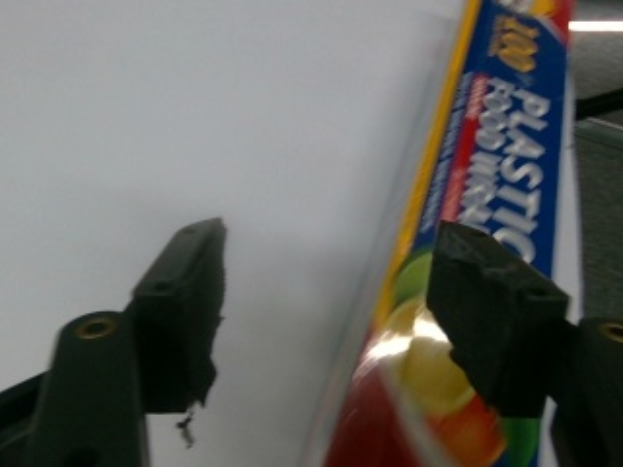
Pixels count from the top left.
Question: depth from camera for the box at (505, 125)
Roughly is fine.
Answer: 17 cm

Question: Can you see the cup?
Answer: No

